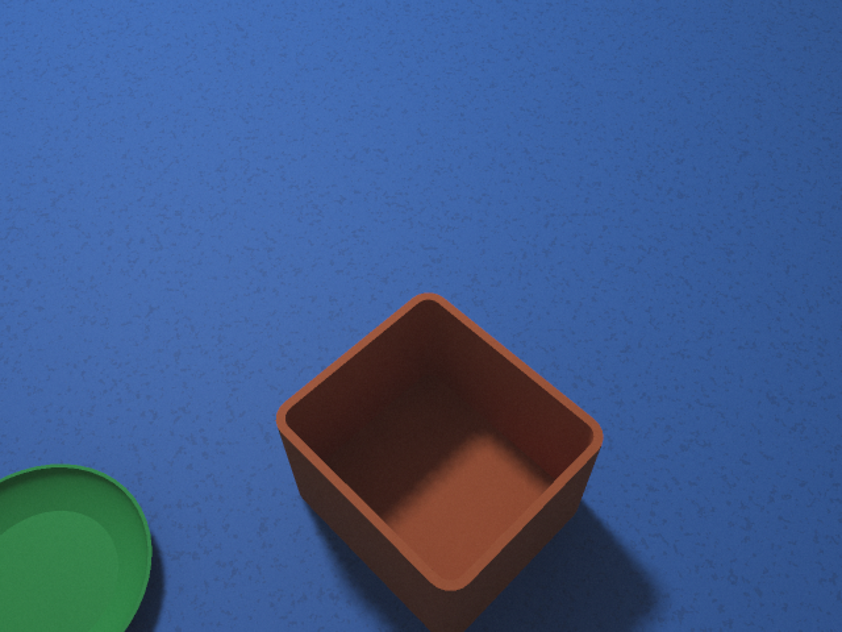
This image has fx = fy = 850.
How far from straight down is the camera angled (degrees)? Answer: 34
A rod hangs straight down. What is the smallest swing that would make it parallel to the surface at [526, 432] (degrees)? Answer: 0
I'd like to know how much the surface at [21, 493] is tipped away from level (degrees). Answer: 34
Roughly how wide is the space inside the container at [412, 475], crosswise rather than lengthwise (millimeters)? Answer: 139
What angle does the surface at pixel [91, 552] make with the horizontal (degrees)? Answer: 0
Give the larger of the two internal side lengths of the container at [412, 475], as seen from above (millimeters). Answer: 157
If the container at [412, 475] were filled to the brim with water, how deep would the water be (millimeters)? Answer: 107
